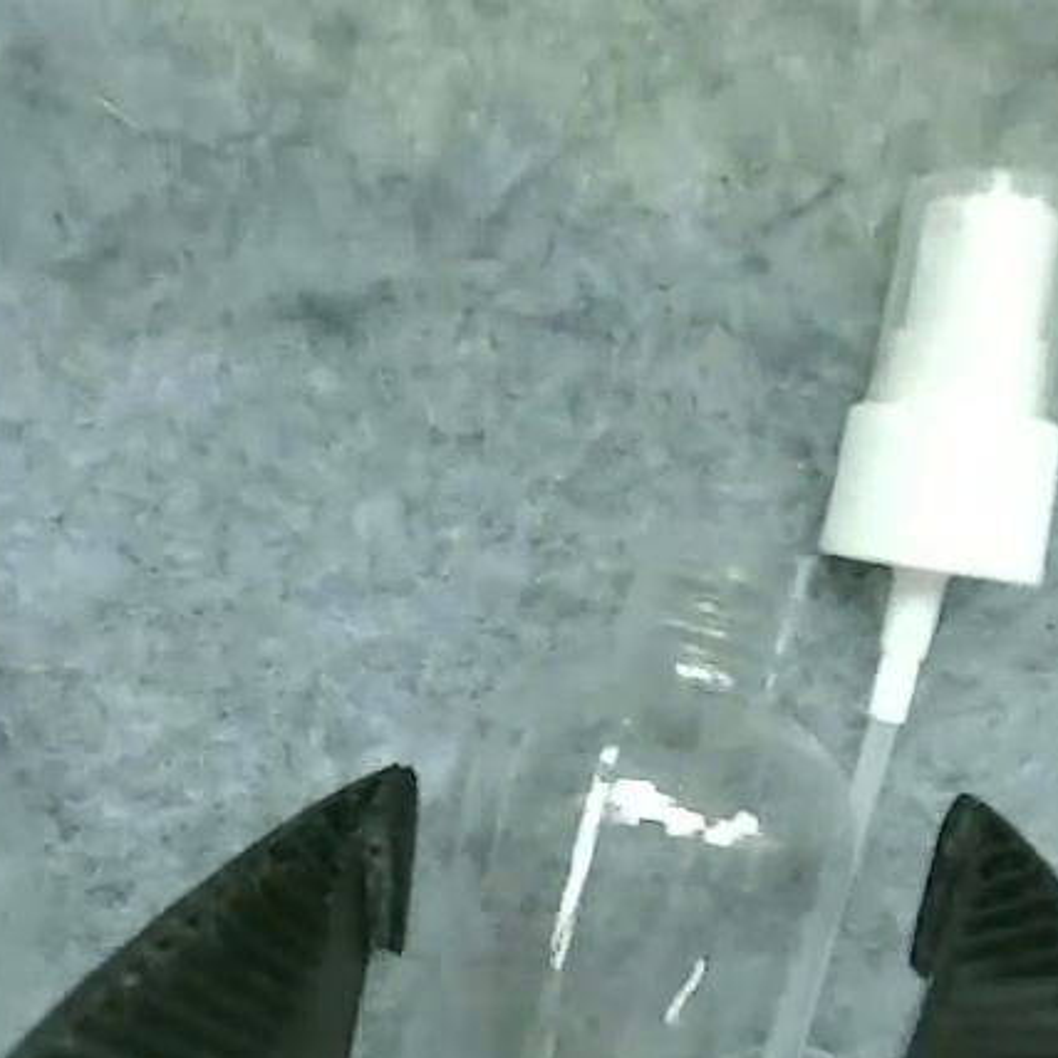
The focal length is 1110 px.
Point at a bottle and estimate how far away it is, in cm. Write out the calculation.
Pixel: (655, 818)
Opposite edges: (455, 849), (814, 892)
Apparent size = sqrt((814 - 455)**2 + (892 - 849)**2) = 362 px
Real size ~ 4.7 cm
Depth = focal length * real size / apparent size = 1110 * 4.7 / 362 = 14.4 cm
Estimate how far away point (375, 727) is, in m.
0.144
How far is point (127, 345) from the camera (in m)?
0.139
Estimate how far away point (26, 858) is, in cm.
15.2
